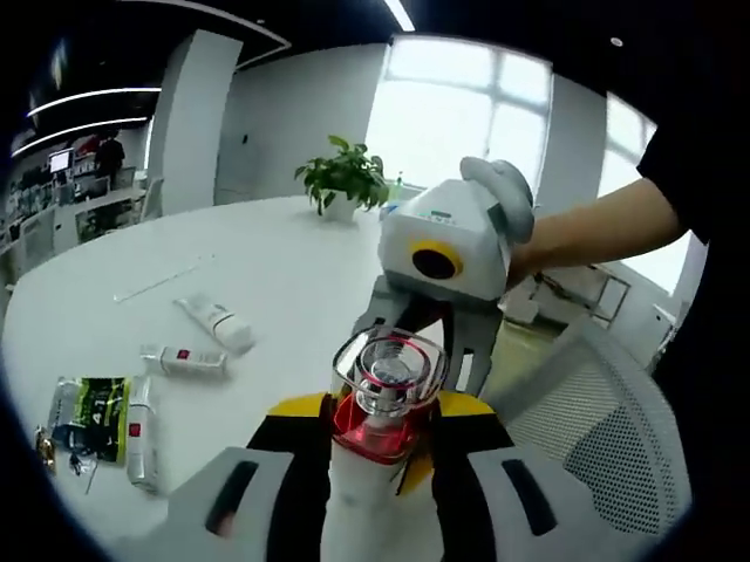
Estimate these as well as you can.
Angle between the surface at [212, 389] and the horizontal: 0°
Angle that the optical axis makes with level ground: 25°
